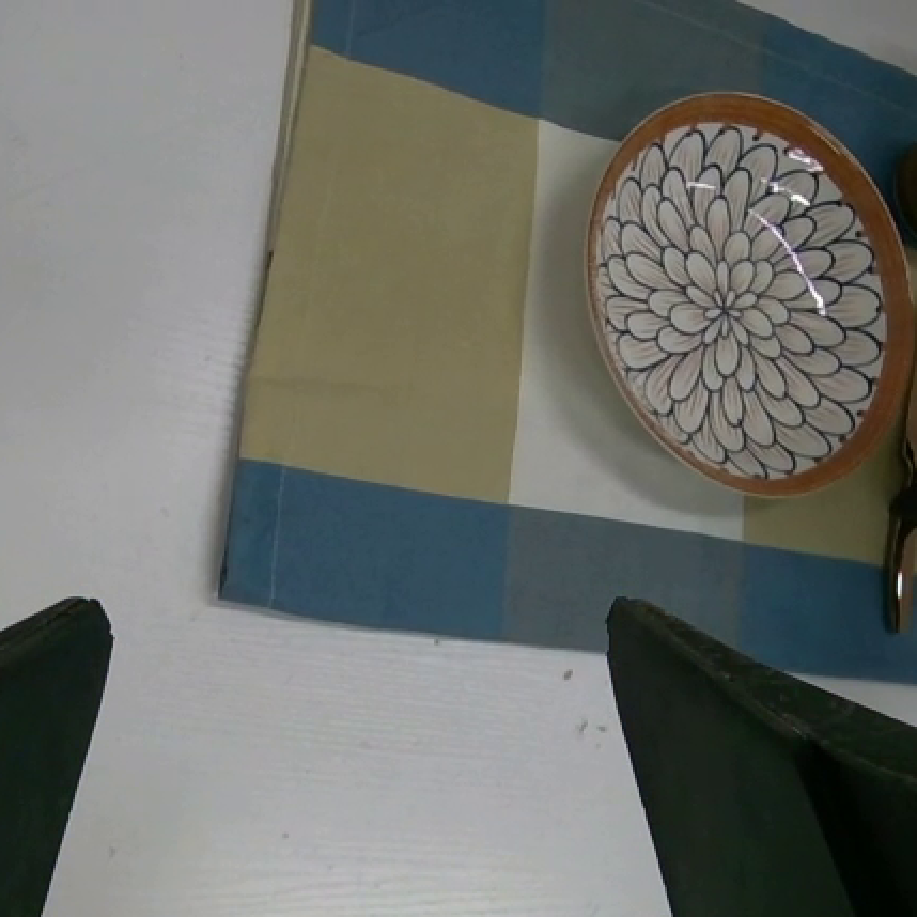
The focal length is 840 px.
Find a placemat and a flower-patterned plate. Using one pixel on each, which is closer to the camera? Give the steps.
Placemat: pixel (452, 475), depth ≈ 38.8 cm
Flower-patterned plate: pixel (747, 257), depth ≈ 44.7 cm
Compare the depths: 38.8 < 44.7
Answer: placemat
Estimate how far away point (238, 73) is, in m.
0.370
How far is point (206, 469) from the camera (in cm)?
35.5
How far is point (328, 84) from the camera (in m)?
0.381
